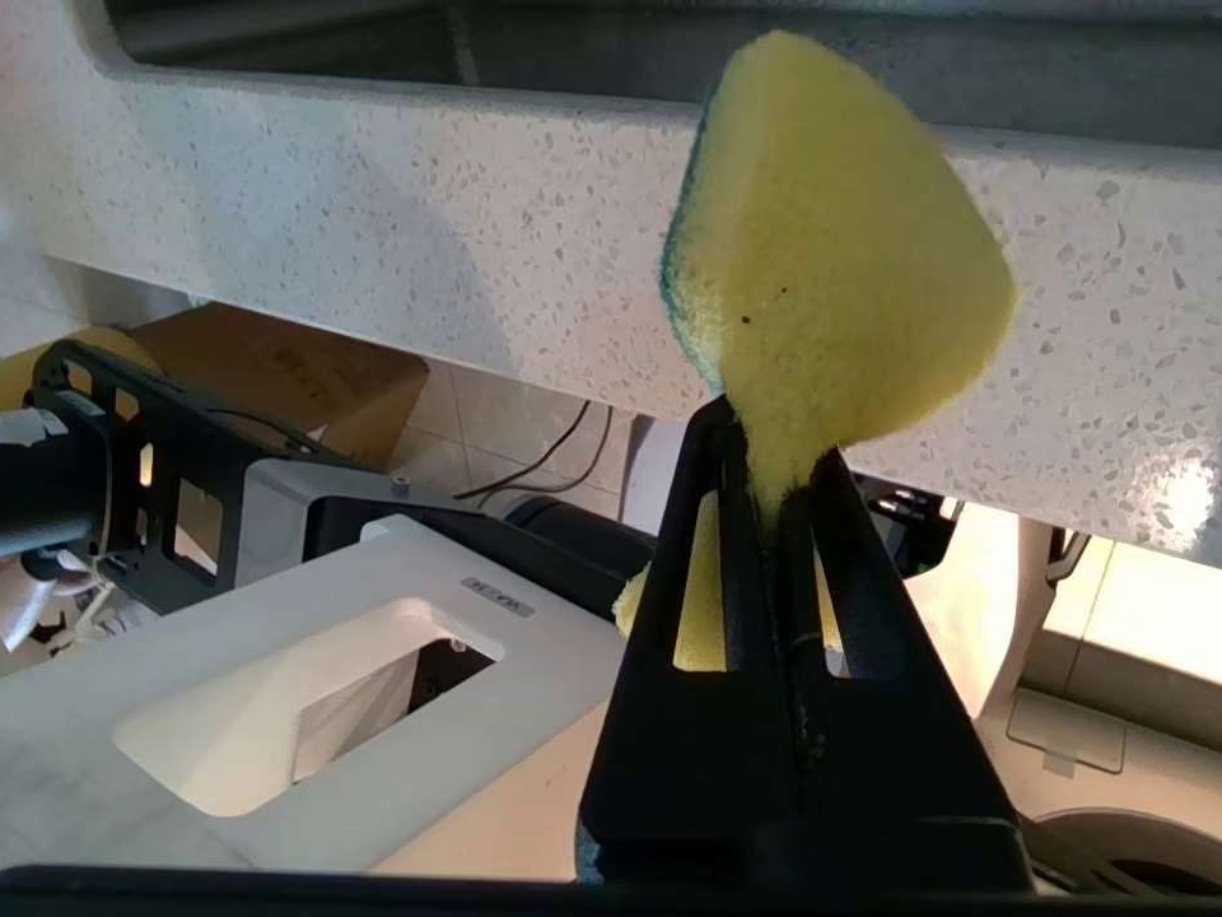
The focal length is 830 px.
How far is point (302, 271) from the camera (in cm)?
35.0
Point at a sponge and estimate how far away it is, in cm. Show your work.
Location: (834, 241)
Endpoints: (696, 138), (913, 424)
Size in pixels = √((913 - 696)² + (424 - 138)²) = 359 px
True size ≈ 5.7 cm
Depth = focal length · true size / size in pixels = 830 · 5.7 / 359 = 13.2 cm
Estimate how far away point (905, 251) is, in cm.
13.0
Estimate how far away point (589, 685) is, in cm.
35.8
